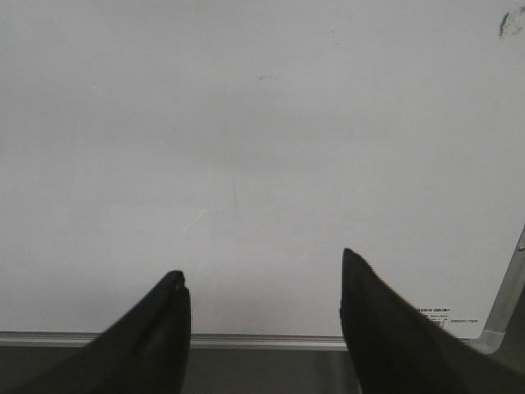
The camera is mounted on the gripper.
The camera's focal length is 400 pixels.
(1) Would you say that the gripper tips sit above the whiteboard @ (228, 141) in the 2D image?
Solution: No
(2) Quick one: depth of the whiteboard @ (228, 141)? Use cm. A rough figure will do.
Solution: 30 cm
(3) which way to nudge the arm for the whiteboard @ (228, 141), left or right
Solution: Left
